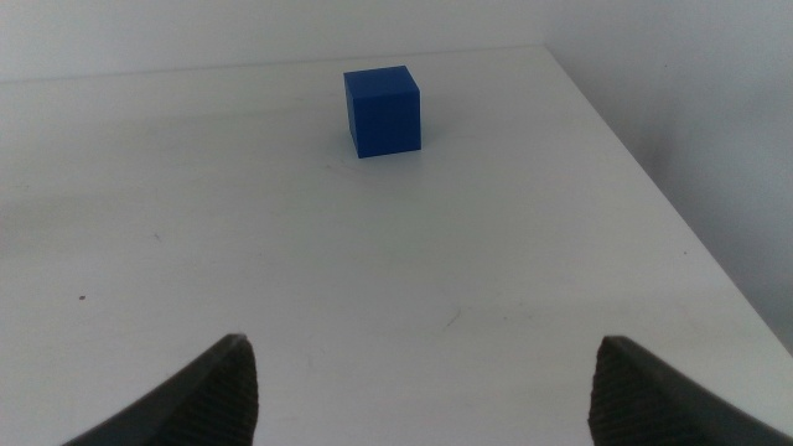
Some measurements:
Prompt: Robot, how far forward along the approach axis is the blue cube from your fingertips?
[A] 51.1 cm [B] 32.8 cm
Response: [B]

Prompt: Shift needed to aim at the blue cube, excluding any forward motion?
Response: 1.8 cm left; 0.3 cm up

